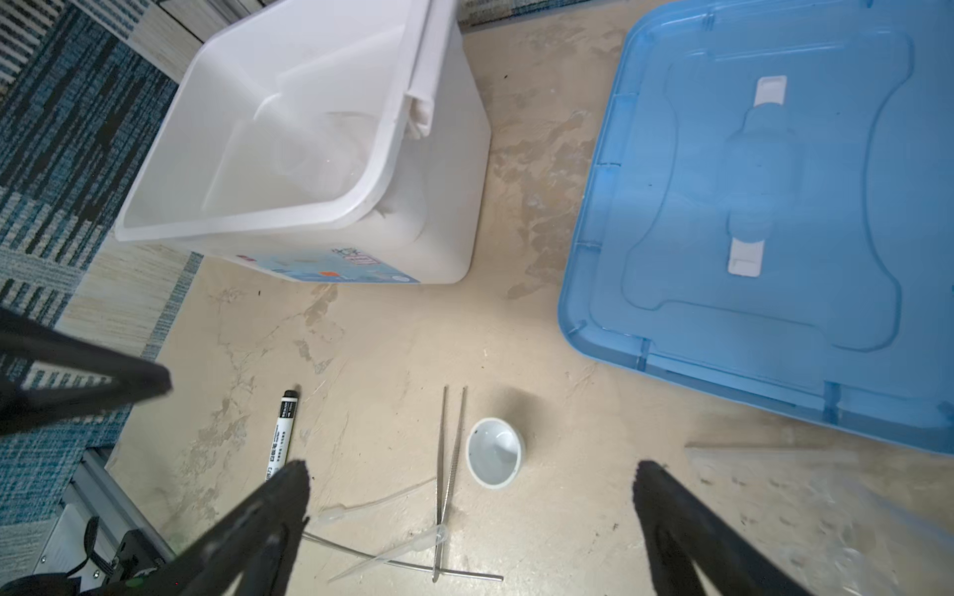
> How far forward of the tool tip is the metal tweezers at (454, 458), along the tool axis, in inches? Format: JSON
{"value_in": 5.5}
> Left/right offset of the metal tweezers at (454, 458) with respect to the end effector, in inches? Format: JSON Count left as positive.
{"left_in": 0.5}
